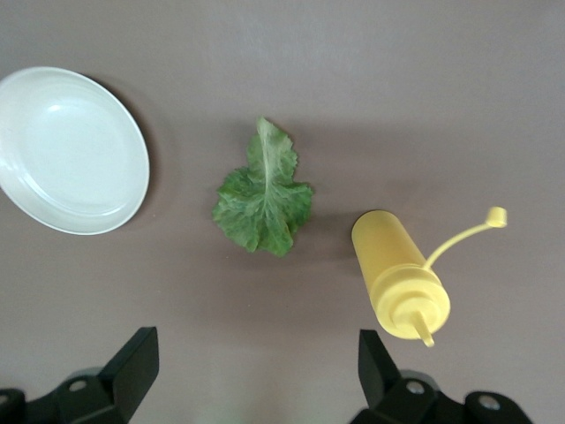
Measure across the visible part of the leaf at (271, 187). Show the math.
Physical span: about 14.2 cm
Edge pixels: (239, 245), (293, 150)
Span in pixels = sqrt((293 - 239)^2 + (245 - 150)^2) = 109 px
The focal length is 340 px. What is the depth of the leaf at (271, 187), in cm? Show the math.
Distance = focal length * physical span / span in pixels = 340 * 14.2 / 109 = 44.3 cm
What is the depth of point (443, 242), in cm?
44.1
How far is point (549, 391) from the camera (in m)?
0.519
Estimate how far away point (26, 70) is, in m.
0.373
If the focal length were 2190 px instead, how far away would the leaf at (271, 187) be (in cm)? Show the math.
Distance = focal length * physical span / span in pixels = 2190 * 14.2 / 109 = 285.3 cm
